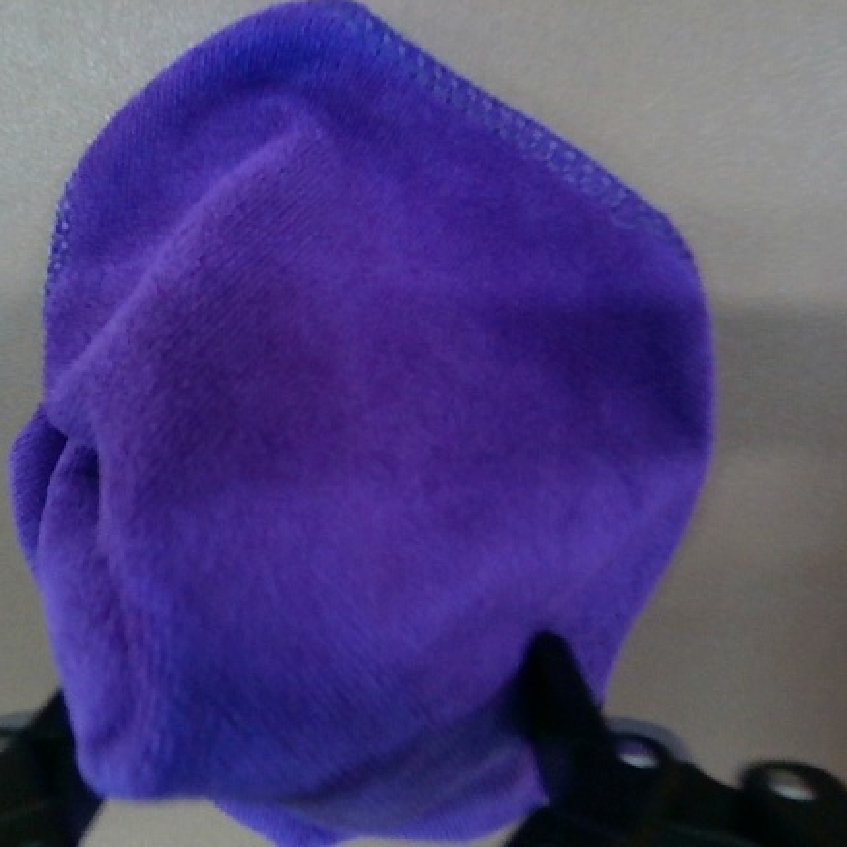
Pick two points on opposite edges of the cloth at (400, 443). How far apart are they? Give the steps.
True span ≈ 13.7 cm
Opposite edges: (44, 348), (684, 520)
Span in the image = sqrt((684 - 44)^2 + (520 - 348)^2) = 663 px
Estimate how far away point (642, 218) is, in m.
0.15
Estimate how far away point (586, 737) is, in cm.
11.5
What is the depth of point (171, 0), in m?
0.15
